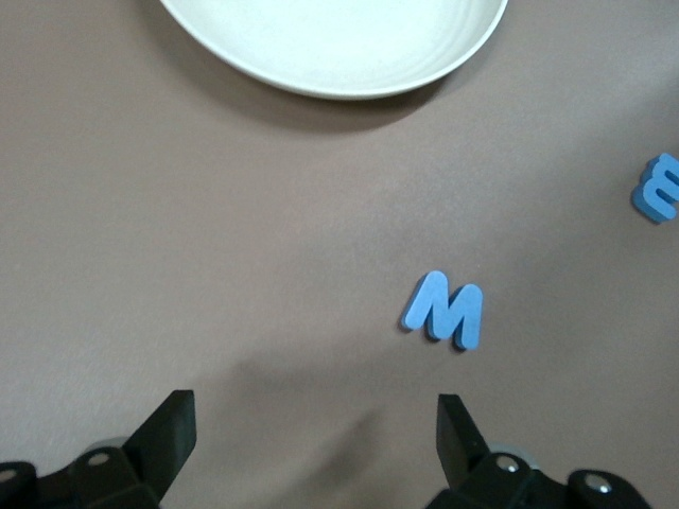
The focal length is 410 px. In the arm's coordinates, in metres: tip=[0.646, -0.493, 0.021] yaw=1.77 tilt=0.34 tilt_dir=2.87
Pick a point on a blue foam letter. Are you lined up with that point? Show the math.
Blue foam letter: pixel (453, 317)
Where the gripper would land: (311, 406)
Offset right in the image ≈ 0.069 m
Offset up in the image ≈ 0.040 m
Image right, in the arm's axes = (cos(yaw), sin(yaw)) = (cos(1.77), sin(1.77)) = (-0.198, 0.980)
Image up, in the arm's axes = (-sin(yaw), cos(yaw)) = (-0.980, -0.198)
Move = offset right · image right + offset up · image up = 0.069 · (-0.198, 0.980) + 0.040 · (-0.980, -0.198) = (-0.053, 0.060) m
Goal = tip + move = (0.646, -0.493) + (-0.053, 0.060) = (0.593, -0.433) m
Length of the move = √((-0.053)² + 0.060²) = 0.080 m
Lined up (within 0.02 m)? 0.080 ≥ 0.02, so no
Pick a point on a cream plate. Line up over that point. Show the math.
Cream plate: pixel (321, 48)
Where the gripper would land: (311, 406)
Offset right in the image ≈ 0.006 m
Offset up in the image ≈ 0.185 m
Image right, in the arm's axes = (cos(yaw), sin(yaw)) = (cos(1.77), sin(1.77)) = (-0.198, 0.980)
Image up, in the arm's axes = (-sin(yaw), cos(yaw)) = (-0.980, -0.198)
Move = offset right · image right + offset up · image up = 0.006 · (-0.198, 0.980) + 0.185 · (-0.980, -0.198) = (-0.182, -0.031) m
Goal = tip + move = (0.646, -0.493) + (-0.182, -0.031) = (0.464, -0.524) m
Length of the move = √((-0.182)² + (-0.031)²) = 0.185 m
Lined up to begin with (within 0.02 m)? 0.185 ≥ 0.02, so no
